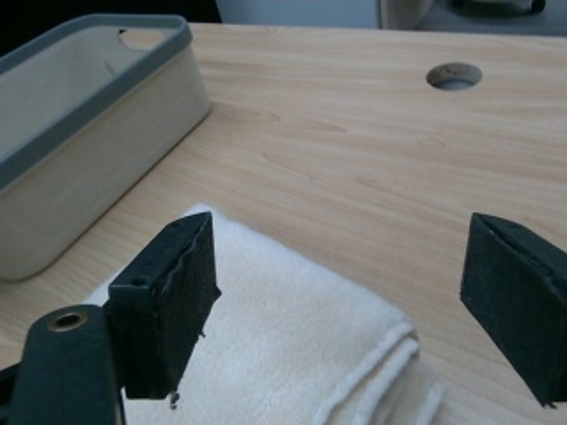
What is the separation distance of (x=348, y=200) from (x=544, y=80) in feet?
0.682

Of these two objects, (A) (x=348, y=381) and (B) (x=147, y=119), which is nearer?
(A) (x=348, y=381)

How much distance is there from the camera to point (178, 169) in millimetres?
353

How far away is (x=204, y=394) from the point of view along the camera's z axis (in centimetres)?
17.1

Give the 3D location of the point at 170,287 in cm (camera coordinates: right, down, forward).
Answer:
(-2.1, 1.4, 7.2)

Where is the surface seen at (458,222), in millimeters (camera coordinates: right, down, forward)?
(112, 6, 241)

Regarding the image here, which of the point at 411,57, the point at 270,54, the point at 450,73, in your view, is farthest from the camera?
the point at 270,54

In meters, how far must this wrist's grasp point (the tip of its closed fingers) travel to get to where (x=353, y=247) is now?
0.141

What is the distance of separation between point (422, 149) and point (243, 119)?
0.178 m

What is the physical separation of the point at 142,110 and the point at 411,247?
0.802ft

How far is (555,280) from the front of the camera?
0.065 meters

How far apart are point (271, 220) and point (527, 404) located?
0.184 m

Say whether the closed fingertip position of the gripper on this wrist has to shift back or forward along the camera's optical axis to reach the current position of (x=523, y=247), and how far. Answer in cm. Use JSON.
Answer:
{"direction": "back", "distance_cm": 3.7}

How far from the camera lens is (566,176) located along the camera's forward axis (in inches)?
9.56

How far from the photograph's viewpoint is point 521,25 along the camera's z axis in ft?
4.667

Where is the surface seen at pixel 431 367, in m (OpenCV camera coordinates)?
(0.074, 0.077, 0.188)

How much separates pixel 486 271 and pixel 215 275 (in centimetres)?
6.6

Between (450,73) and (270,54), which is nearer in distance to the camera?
(450,73)

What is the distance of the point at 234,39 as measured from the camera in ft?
1.730

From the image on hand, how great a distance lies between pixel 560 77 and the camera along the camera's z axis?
312 mm

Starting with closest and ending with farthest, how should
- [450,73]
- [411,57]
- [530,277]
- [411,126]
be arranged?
[530,277]
[411,126]
[450,73]
[411,57]

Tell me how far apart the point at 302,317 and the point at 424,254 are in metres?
0.102

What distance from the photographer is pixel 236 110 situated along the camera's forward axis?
1.308 ft

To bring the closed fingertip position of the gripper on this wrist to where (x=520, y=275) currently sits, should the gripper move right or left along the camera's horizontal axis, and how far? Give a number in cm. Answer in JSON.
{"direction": "right", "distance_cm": 3.2}

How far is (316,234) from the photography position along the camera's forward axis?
10.37 inches

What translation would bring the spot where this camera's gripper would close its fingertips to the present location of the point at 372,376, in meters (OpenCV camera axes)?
(0.019, 0.057, 0.035)

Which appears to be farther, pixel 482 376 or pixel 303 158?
pixel 303 158
